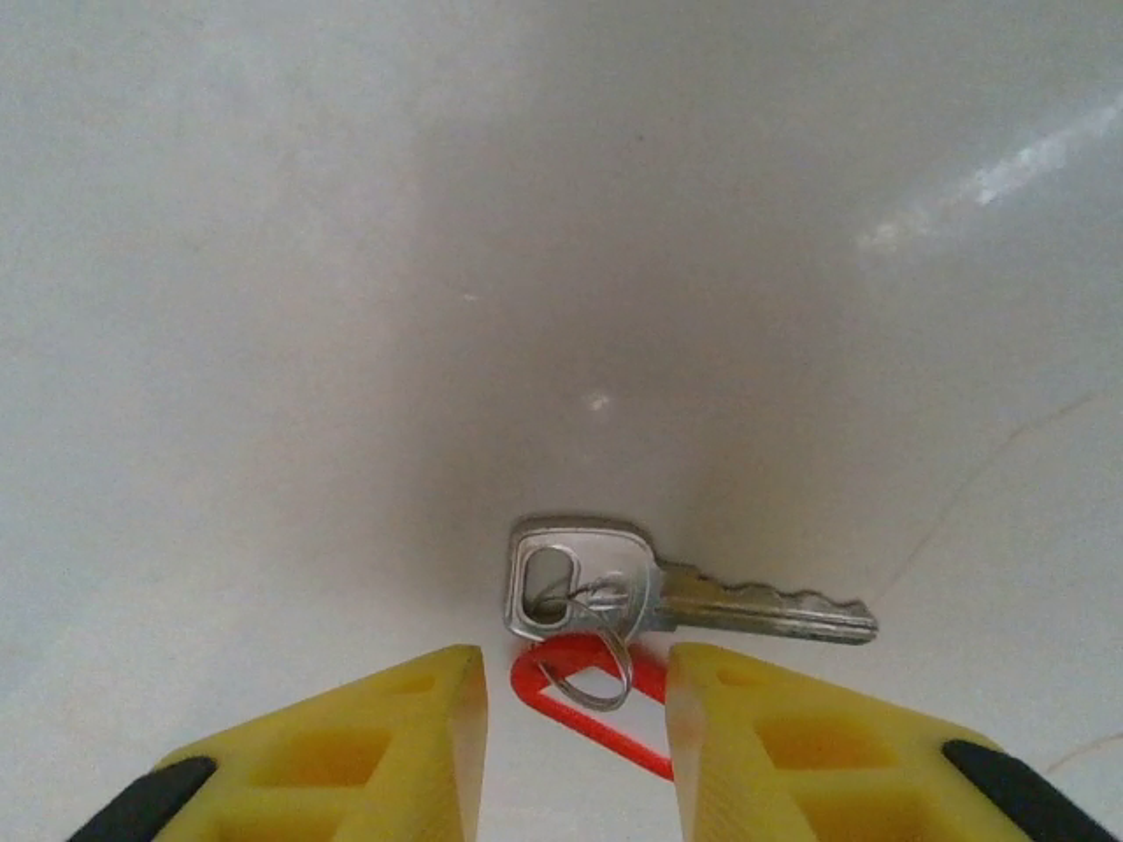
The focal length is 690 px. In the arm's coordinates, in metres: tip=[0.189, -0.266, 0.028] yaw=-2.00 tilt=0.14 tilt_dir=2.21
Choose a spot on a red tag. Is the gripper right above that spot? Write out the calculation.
Red tag: pixel (567, 653)
Going straight down, the gripper lands at: (576, 640)
Error right in the image ≈ -0.001 m
Error up in the image ≈ -0.003 m
Image right, in the arm's axes = (cos(yaw), sin(yaw)) = (cos(-2.00), sin(-2.00)) = (-0.416, -0.909)
Image up, in the arm's axes = (-sin(yaw), cos(yaw)) = (0.909, -0.416)
Move = error right × image right + error up × image up = -0.001 × (-0.416, -0.909) + (-0.003) × (0.909, -0.416) = (-0.002, 0.002) m
Goal = tip + move = (0.189, -0.266) + (-0.002, 0.002) = (0.187, -0.264) m
Distance to move = √((-0.002)² + 0.002²) = 0.003 m
Lined up (within 0.02 m)? 0.003 < 0.02, so yes
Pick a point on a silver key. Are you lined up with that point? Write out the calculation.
Silver key: pixel (586, 574)
Going straight down, the gripper lands at: (576, 640)
Error right in the image ≈ 0.002 m
Error up in the image ≈ 0.010 m
Image right, in the arm's axes = (cos(yaw), sin(yaw)) = (cos(-2.00), sin(-2.00)) = (-0.416, -0.909)
Image up, in the arm's axes = (-sin(yaw), cos(yaw)) = (0.909, -0.416)
Move = error right × image right + error up × image up = 0.002 × (-0.416, -0.909) + 0.010 × (0.909, -0.416) = (0.008, -0.006) m
Goal = tip + move = (0.189, -0.266) + (0.008, -0.006) = (0.197, -0.272) m
Distance to move = √(0.008² + (-0.006)²) = 0.010 m
Lined up (within 0.02 m)? 0.010 < 0.02, so yes
